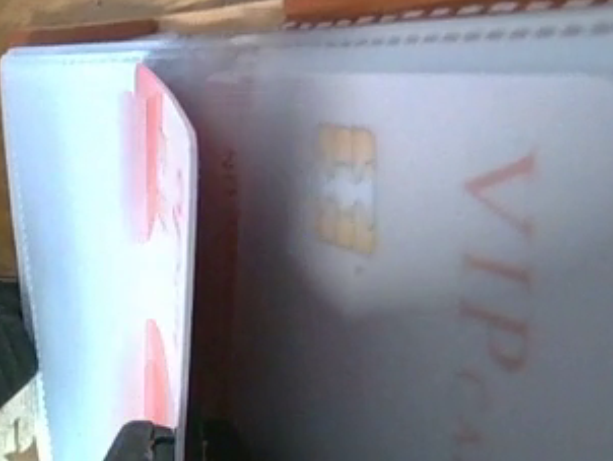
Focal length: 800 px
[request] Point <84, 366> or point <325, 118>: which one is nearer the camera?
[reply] point <325, 118>
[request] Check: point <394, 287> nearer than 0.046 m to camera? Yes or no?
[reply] no
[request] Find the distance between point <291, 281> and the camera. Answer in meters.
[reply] 0.089
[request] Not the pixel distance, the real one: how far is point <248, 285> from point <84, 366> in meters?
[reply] 0.057
